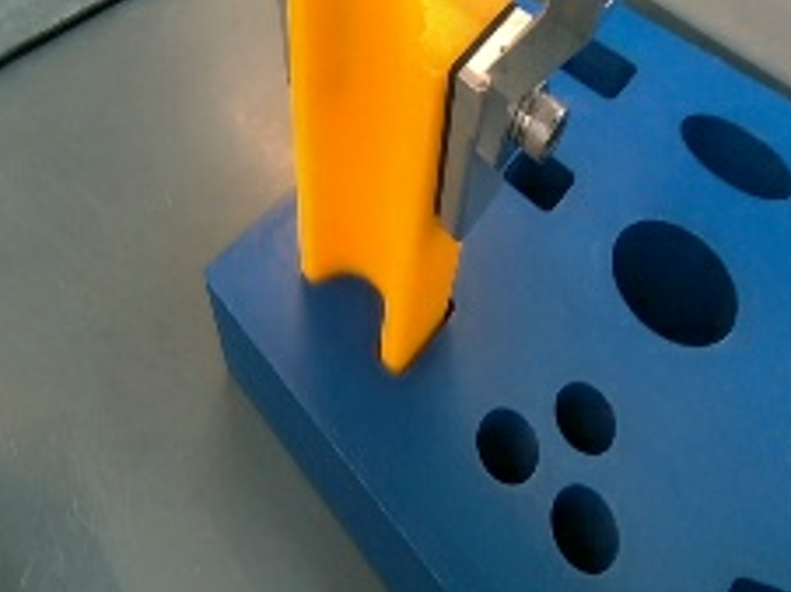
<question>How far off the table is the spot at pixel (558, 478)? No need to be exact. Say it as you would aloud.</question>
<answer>five centimetres</answer>
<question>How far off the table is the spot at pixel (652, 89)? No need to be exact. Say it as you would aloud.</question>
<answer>five centimetres</answer>
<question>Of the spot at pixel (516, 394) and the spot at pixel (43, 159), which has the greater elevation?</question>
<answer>the spot at pixel (516, 394)</answer>
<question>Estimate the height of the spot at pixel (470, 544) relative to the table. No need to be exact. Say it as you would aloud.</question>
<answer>five centimetres</answer>
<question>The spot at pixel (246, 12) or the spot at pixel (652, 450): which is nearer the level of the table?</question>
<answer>the spot at pixel (246, 12)</answer>
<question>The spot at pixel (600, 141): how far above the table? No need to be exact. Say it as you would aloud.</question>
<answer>five centimetres</answer>
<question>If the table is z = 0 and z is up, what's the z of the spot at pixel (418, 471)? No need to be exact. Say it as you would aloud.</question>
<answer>five centimetres</answer>
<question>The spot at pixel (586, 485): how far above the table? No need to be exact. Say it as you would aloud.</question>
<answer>five centimetres</answer>
